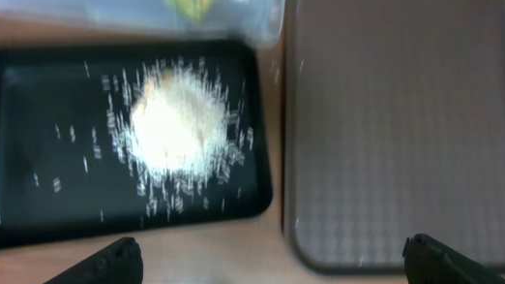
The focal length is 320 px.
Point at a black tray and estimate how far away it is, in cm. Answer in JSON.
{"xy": [31, 88], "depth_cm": 31.7}
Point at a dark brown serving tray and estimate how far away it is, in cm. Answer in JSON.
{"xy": [409, 163], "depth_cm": 35.6}
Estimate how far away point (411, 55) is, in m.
0.386
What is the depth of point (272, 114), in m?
0.348
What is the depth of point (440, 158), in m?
0.363
